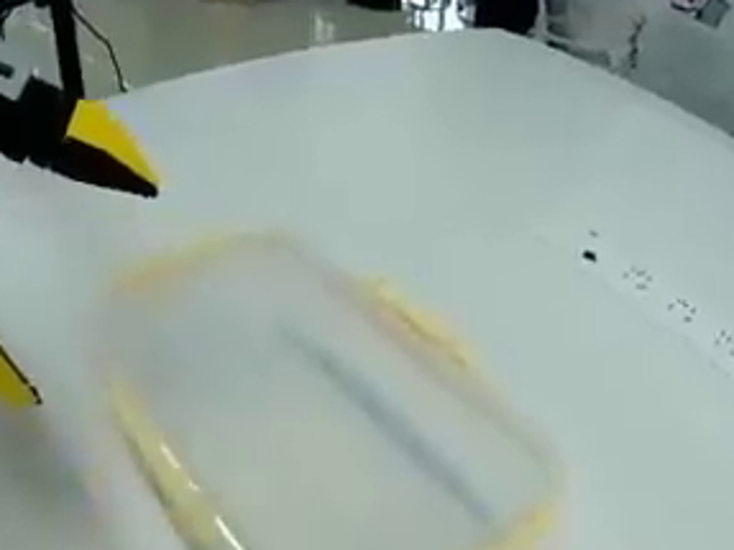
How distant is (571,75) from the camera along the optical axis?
78.4 cm

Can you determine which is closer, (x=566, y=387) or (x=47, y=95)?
(x=47, y=95)

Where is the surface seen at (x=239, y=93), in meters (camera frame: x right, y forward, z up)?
(-0.138, 0.561, 0.202)

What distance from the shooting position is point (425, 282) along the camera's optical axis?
33.6cm

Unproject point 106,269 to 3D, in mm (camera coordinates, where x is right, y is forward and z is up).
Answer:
(-164, 313, 5)

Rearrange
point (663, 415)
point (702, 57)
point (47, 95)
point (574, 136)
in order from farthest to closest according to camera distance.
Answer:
point (702, 57) → point (574, 136) → point (663, 415) → point (47, 95)

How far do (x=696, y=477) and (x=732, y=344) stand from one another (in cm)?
13.8

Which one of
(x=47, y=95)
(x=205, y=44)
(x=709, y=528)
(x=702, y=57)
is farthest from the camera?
(x=205, y=44)

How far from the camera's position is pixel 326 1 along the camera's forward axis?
157.46 inches

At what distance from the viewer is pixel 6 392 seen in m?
0.135

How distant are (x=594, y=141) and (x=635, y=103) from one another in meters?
0.252

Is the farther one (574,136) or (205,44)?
(205,44)

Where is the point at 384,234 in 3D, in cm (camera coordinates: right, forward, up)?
(1.2, 37.1, 2.8)

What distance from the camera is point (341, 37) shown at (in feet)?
10.140

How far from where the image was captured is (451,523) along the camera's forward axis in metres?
0.213

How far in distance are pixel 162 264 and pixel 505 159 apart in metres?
0.326

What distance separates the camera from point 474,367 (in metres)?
0.285

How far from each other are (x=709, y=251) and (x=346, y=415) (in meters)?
0.376

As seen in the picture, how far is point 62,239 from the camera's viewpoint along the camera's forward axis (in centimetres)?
33.3

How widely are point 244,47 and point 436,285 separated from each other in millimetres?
2871

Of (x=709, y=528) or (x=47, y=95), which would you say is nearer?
(x=47, y=95)

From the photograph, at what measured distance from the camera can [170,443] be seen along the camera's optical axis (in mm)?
227

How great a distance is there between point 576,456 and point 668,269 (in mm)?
218
